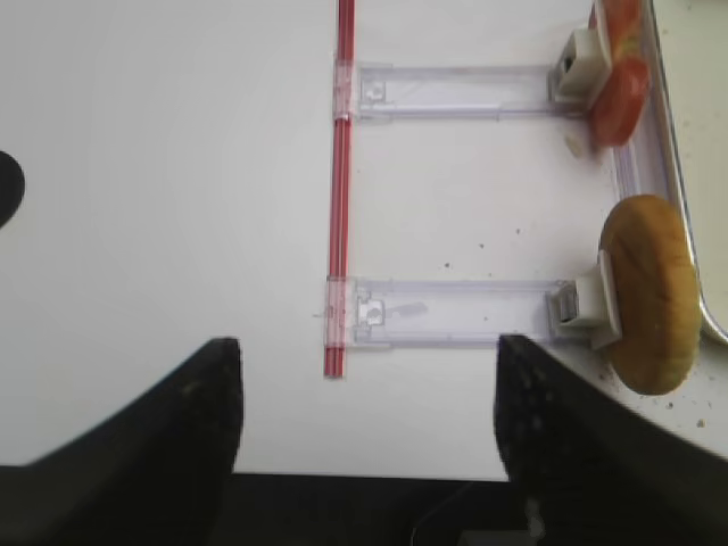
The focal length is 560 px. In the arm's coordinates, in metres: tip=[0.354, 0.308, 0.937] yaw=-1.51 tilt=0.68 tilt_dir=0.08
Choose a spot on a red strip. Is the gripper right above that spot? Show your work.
Red strip: at (345, 48)
Going straight down, the gripper lands at: (370, 405)
Gap right in the image ≈ -0.013 m
Gap up in the image ≈ 0.222 m
Image right, in the arm's axes = (cos(yaw), sin(yaw)) = (cos(-1.51), sin(-1.51)) = (0.061, -0.998)
Image up, in the arm's axes = (-sin(yaw), cos(yaw)) = (0.998, 0.061)
Move = gap right × image right + gap up × image up = -0.013 × (0.061, -0.998) + 0.222 × (0.998, 0.061) = (0.221, 0.027) m
Target = tip + move = (0.354, 0.308) + (0.221, 0.027) = (0.575, 0.335) m
Length of the move = √(0.221² + 0.027²) = 0.223 m
Lined up (within 0.02 m)? 0.223 ≥ 0.02, so no
